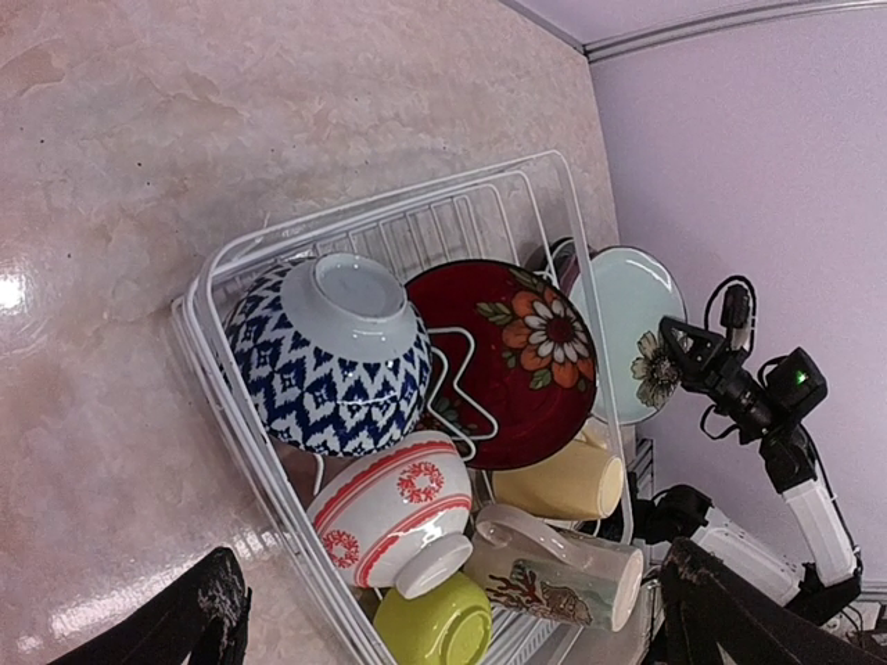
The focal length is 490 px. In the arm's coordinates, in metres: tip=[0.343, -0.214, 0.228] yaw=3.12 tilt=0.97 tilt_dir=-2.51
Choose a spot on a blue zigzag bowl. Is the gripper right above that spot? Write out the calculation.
Blue zigzag bowl: at (327, 338)
Where the gripper would land: (154, 447)
Error right in the picture ≈ 0.047 m
Error up in the picture ≈ 0.057 m
Picture right, in the arm's axes = (cos(yaw), sin(yaw)) = (cos(3.12), sin(3.12)) = (-1.000, 0.022)
Picture up, in the arm's axes = (-sin(yaw), cos(yaw)) = (-0.022, -1.000)
Move = error right × picture right + error up × picture up = 0.047 × (-1.000, 0.022) + 0.057 × (-0.022, -1.000) = (-0.048, -0.056) m
Target = tip + move = (0.343, -0.214) + (-0.048, -0.056) = (0.295, -0.270) m
Distance to move = √((-0.048)² + (-0.056)²) = 0.074 m
Lined up (within 0.02 m)? 0.074 ≥ 0.02, so no
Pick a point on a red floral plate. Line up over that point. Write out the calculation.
Red floral plate: at (531, 370)
Where the gripper would land: (154, 447)
Error right in the picture ≈ 0.204 m
Error up in the picture ≈ 0.041 m
Picture right, in the arm's axes = (cos(yaw), sin(yaw)) = (cos(3.12), sin(3.12)) = (-1.000, 0.022)
Picture up, in the arm's axes = (-sin(yaw), cos(yaw)) = (-0.022, -1.000)
Move = error right × picture right + error up × picture up = 0.204 × (-1.000, 0.022) + 0.041 × (-0.022, -1.000) = (-0.205, -0.037) m
Target = tip + move = (0.343, -0.214) + (-0.205, -0.037) = (0.138, -0.251) m
Distance to move = √((-0.205)² + (-0.037)²) = 0.208 m
Lined up already (within 0.02 m)? 0.208 ≥ 0.02, so no
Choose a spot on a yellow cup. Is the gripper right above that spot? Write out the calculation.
Yellow cup: at (577, 484)
Where the gripper would land: (154, 447)
Error right in the picture ≈ 0.298 m
Error up in the picture ≈ -0.058 m
Picture right, in the arm's axes = (cos(yaw), sin(yaw)) = (cos(3.12), sin(3.12)) = (-1.000, 0.022)
Picture up, in the arm's axes = (-sin(yaw), cos(yaw)) = (-0.022, -1.000)
Move = error right × picture right + error up × picture up = 0.298 × (-1.000, 0.022) + (-0.058) × (-0.022, -1.000) = (-0.297, 0.065) m
Target = tip + move = (0.343, -0.214) + (-0.297, 0.065) = (0.046, -0.149) m
Distance to move = √((-0.297)² + 0.065²) = 0.304 m
Lined up (within 0.02 m)? 0.304 ≥ 0.02, so no
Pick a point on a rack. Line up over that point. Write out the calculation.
Rack: at (503, 211)
Where the gripper would land: (154, 447)
Error right in the picture ≈ 0.338 m
Error up in the picture ≈ 0.205 m
Picture right, in the arm's axes = (cos(yaw), sin(yaw)) = (cos(3.12), sin(3.12)) = (-1.000, 0.022)
Picture up, in the arm's axes = (-sin(yaw), cos(yaw)) = (-0.022, -1.000)
Move = error right × picture right + error up × picture up = 0.338 × (-1.000, 0.022) + 0.205 × (-0.022, -1.000) = (-0.343, -0.198) m
Target = tip + move = (0.343, -0.214) + (-0.343, -0.198) = (0.000, -0.412) m
Distance to move = √((-0.343)² + (-0.198)²) = 0.396 m
Lined up already (within 0.02 m)? 0.396 ≥ 0.02, so no
